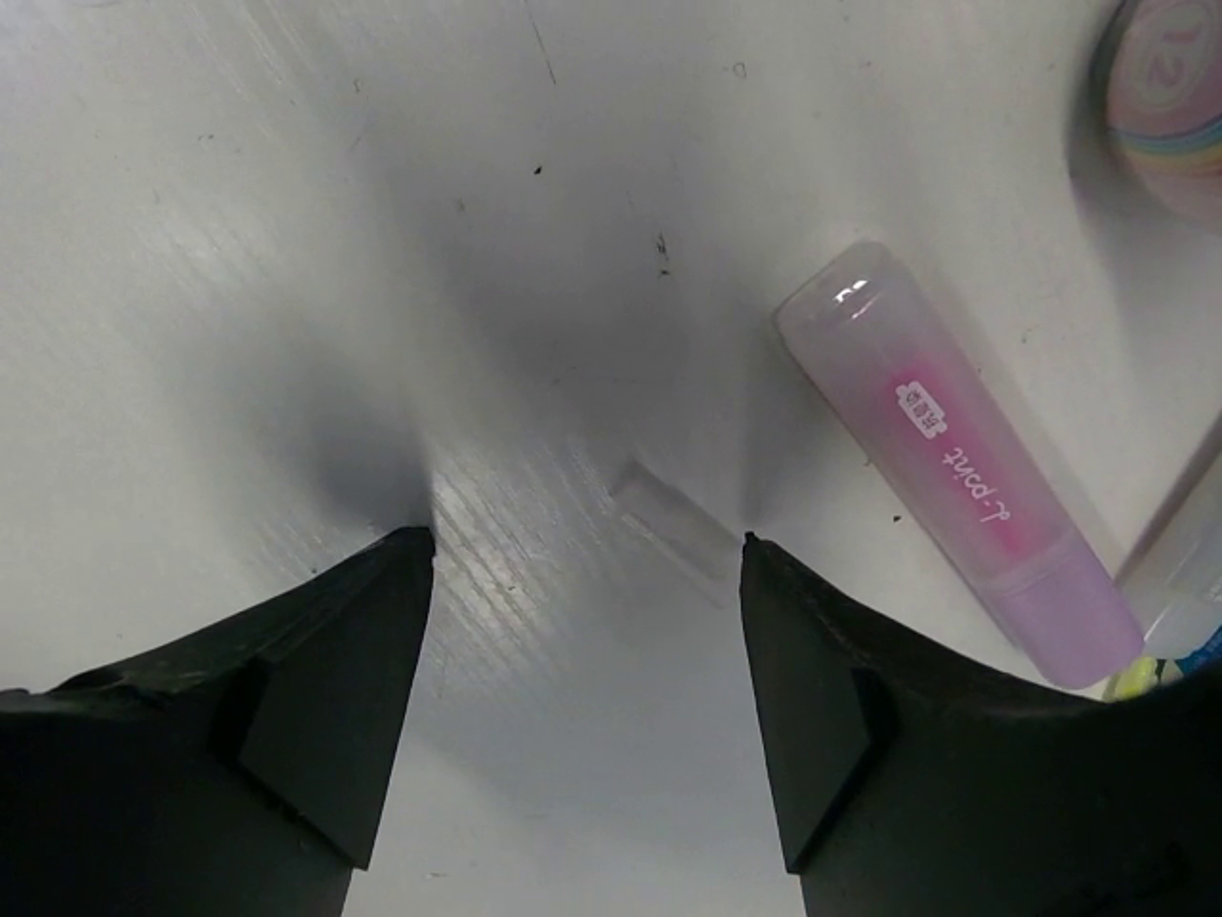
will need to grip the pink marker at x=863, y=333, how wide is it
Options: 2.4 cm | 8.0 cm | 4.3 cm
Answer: 2.4 cm
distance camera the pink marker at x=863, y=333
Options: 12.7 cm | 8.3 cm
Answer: 12.7 cm
